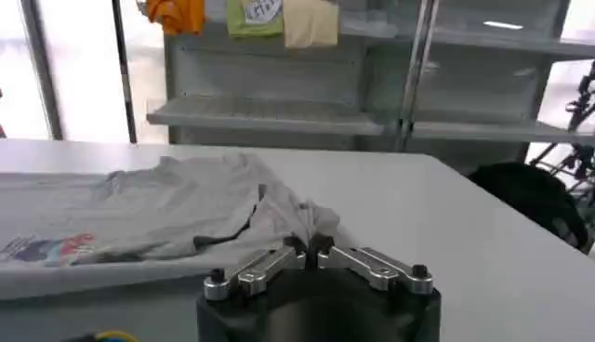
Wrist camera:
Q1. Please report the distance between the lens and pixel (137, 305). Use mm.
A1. 245 mm or so.

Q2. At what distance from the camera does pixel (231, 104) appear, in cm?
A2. That's 134.5 cm.

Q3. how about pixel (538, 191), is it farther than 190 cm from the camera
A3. no

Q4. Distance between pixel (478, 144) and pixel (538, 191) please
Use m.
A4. About 0.503 m, straight-line.

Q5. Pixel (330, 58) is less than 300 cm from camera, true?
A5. yes

